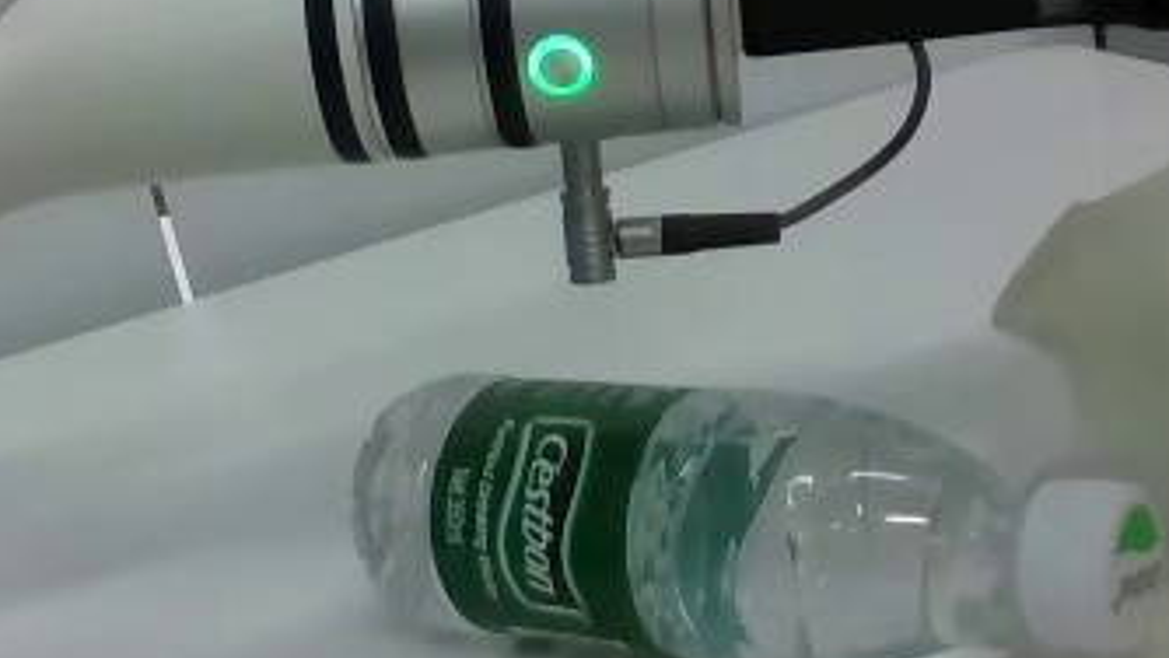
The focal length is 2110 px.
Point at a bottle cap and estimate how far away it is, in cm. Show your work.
Position in the image: (1086, 554)
Edge pixels: (1088, 481), (1088, 652)
Size in the image = 652 - 481 = 171 px
True size ≈ 3.2 cm
Distance from the camera = focal length * true size / size in the image = 2110 * 3.2 / 171 = 39.5 cm
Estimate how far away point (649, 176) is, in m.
0.856
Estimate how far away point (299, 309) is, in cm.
79.2
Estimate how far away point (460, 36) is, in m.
0.409
